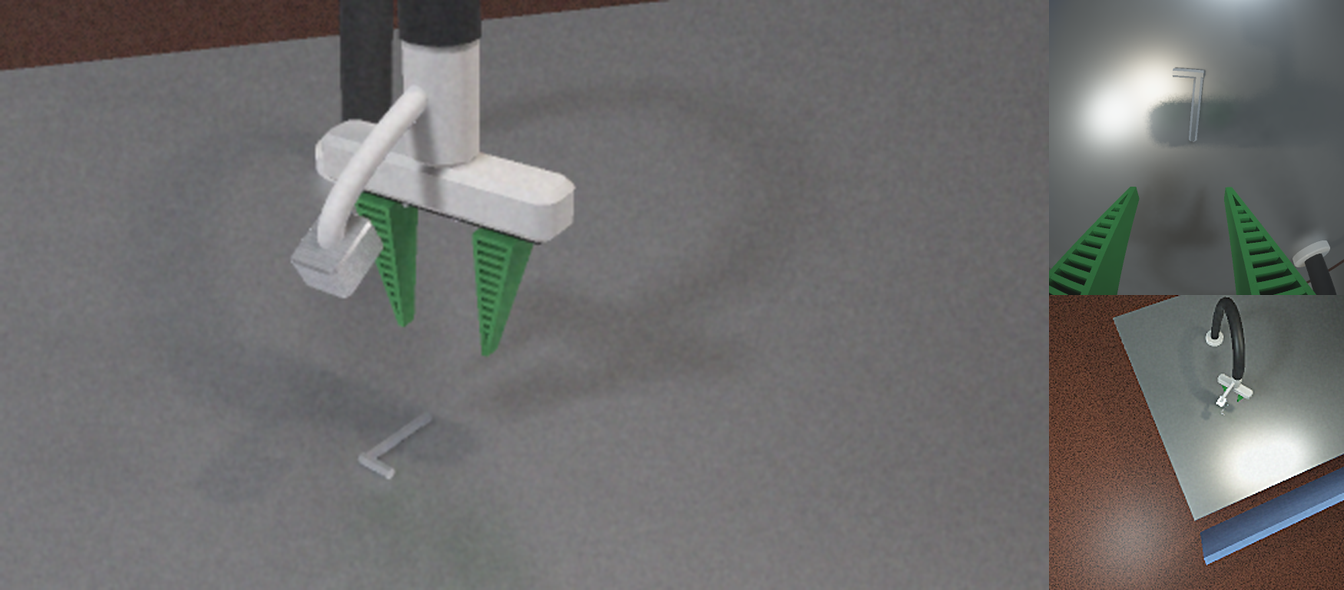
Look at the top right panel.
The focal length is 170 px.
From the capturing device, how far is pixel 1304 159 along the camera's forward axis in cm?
16.2

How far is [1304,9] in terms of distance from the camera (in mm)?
91

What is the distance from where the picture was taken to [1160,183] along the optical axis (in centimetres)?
17.9

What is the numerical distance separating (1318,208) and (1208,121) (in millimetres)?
213

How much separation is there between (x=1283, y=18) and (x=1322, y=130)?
115mm

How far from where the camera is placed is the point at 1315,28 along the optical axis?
0.098 meters

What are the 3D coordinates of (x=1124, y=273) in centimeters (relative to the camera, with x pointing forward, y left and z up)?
(35.0, 19.3, -34.1)

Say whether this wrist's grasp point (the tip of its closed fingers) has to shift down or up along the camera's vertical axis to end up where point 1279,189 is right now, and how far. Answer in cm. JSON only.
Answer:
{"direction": "down", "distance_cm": 1.9}

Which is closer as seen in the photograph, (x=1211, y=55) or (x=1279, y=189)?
(x=1211, y=55)

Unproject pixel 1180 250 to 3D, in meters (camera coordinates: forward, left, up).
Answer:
(0.254, 0.026, -0.174)

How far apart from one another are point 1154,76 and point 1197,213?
6.31 inches

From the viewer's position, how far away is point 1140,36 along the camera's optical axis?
0.363ft

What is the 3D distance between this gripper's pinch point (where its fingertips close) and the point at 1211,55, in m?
0.103

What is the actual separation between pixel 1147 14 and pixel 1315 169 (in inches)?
8.98

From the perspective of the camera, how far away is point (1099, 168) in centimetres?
17.3

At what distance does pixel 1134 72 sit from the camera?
0.125m

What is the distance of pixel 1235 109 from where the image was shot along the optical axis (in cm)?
13.9

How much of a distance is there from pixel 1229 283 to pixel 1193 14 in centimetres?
54.0

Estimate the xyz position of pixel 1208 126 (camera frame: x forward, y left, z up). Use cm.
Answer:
(14.7, -1.1, 1.8)

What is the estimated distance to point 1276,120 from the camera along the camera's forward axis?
0.467ft

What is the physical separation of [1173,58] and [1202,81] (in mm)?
29
